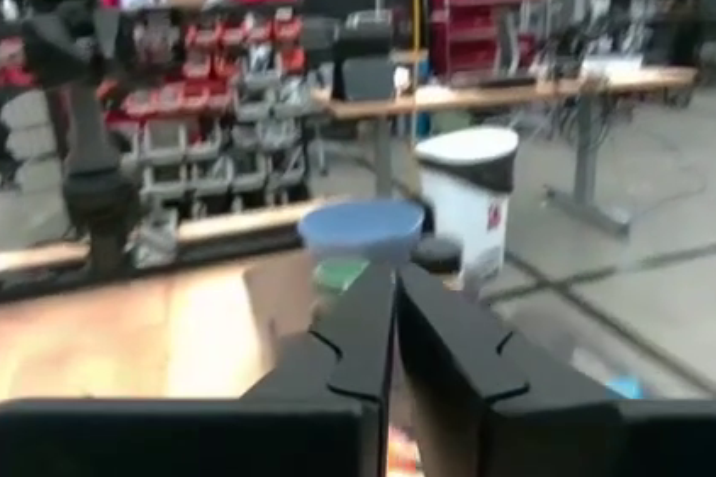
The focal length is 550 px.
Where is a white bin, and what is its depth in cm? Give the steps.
Pixel: (464, 157)
Edge pixels: (423, 196), (505, 205)
Apparent size = √((505 − 423)² + (205 − 196)²) = 82 px
True size ≈ 35.0 cm
Depth = focal length × true size ÷ apparent size = 550 × 35.0 ÷ 82 = 234.8 cm
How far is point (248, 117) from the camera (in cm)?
230.8
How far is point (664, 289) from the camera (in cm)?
223.9
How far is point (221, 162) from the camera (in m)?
2.354
